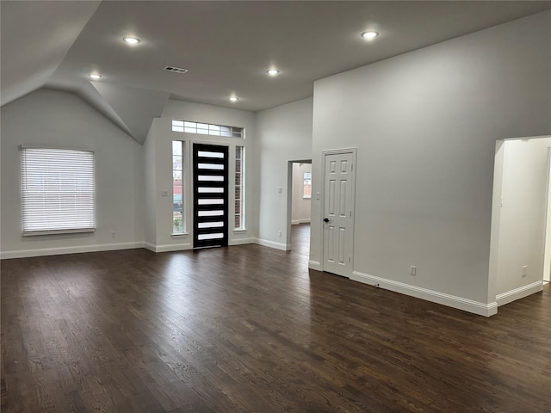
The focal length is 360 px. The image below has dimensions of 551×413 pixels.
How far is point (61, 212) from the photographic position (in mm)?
7105

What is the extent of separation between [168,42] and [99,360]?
3.59 meters

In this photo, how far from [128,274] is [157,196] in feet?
7.06

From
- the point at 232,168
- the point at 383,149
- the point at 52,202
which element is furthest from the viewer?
the point at 232,168

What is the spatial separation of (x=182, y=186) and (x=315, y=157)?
3.26 meters

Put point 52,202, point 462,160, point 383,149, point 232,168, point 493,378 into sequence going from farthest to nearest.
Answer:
1. point 232,168
2. point 52,202
3. point 383,149
4. point 462,160
5. point 493,378

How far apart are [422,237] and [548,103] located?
194cm

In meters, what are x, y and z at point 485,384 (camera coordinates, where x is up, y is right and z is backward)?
(-1.30, 1.54, -2.64)

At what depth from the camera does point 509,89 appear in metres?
3.77

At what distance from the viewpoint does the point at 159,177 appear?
7.45 metres

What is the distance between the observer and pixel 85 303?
14.1ft

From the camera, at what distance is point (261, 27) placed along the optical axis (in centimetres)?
396

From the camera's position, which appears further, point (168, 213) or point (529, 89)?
point (168, 213)

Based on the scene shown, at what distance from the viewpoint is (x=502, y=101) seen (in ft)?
12.6

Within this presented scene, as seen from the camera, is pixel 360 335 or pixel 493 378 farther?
pixel 360 335

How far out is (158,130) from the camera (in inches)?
292

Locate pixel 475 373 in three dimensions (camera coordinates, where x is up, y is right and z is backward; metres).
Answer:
(-1.30, 1.55, -2.78)

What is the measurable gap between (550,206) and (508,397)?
12.7ft

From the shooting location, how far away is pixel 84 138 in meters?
7.27

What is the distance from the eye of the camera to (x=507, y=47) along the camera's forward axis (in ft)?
12.4

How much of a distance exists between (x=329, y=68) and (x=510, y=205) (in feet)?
10.1

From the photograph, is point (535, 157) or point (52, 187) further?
point (52, 187)

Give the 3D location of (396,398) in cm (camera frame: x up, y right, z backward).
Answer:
(-130, 82, -243)
